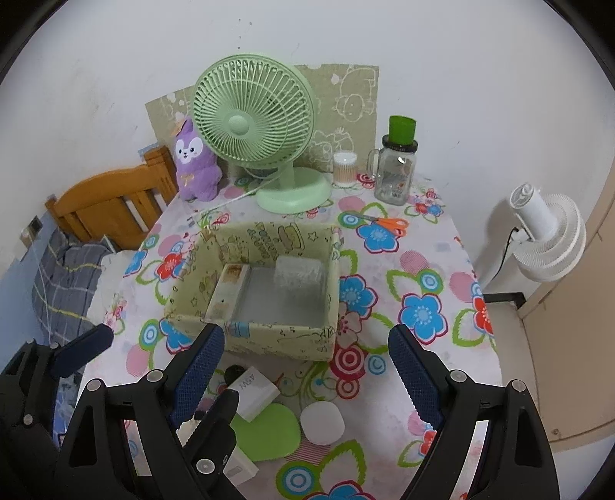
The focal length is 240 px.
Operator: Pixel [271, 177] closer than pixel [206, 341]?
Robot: nope
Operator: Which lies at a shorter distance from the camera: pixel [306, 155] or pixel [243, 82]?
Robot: pixel [243, 82]
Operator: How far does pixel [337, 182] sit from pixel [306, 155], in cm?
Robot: 11.5
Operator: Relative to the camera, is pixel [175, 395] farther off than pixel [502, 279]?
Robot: nope
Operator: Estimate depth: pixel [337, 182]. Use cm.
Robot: 52.7
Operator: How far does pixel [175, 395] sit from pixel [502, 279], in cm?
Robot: 132.1
